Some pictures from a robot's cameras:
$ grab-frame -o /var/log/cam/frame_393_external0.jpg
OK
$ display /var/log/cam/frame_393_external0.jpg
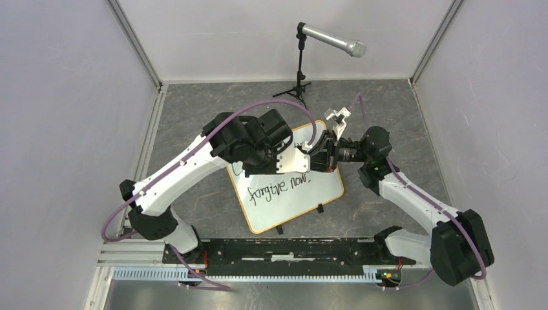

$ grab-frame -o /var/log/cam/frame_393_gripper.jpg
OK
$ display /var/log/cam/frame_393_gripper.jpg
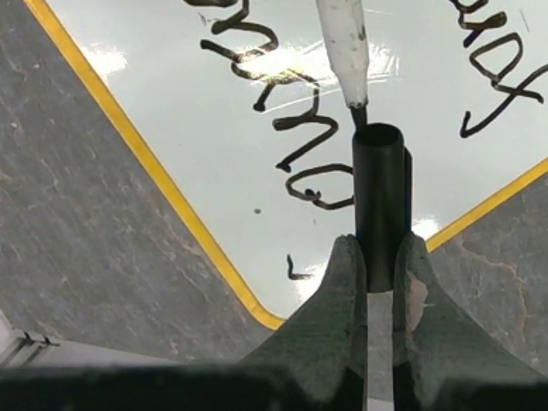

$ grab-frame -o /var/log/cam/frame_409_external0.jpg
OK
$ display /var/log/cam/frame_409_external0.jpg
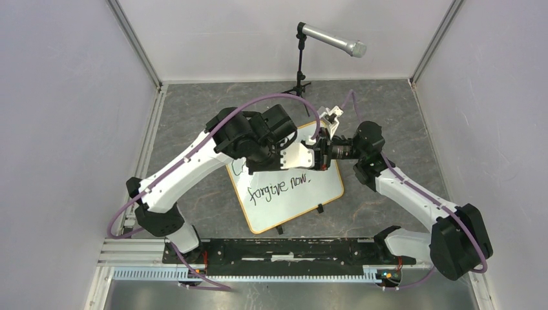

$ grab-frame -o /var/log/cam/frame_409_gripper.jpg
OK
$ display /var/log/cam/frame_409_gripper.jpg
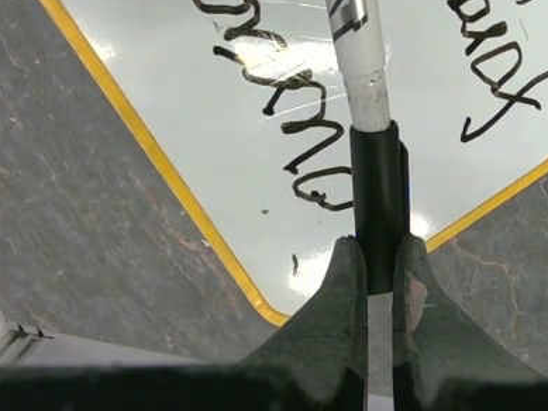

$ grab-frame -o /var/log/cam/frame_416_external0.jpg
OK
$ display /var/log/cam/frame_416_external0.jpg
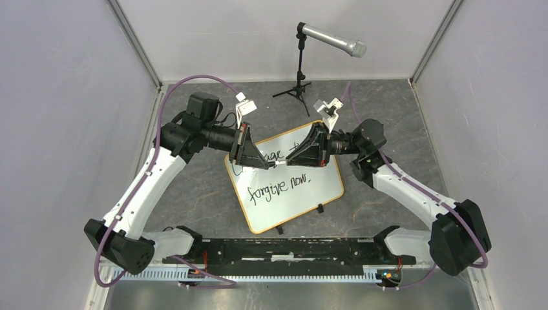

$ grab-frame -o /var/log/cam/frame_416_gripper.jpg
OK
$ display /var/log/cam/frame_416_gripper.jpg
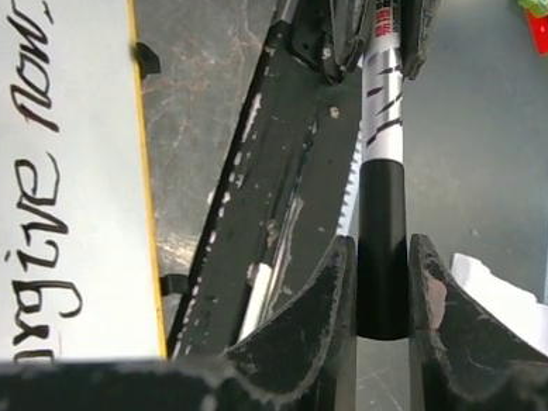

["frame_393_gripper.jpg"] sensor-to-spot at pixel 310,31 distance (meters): 0.241
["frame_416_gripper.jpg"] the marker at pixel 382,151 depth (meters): 0.141
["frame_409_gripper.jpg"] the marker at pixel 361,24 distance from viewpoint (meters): 0.112
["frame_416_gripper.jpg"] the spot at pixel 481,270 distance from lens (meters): 0.662
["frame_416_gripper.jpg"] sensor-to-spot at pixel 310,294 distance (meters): 0.104
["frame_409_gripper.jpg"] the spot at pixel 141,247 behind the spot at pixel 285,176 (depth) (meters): 0.382
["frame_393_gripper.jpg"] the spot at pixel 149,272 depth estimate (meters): 0.658
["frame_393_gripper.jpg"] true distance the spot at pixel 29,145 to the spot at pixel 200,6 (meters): 0.421
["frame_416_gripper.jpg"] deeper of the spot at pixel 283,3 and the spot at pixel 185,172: spot at pixel 283,3
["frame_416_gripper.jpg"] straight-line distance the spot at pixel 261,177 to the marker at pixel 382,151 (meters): 0.372
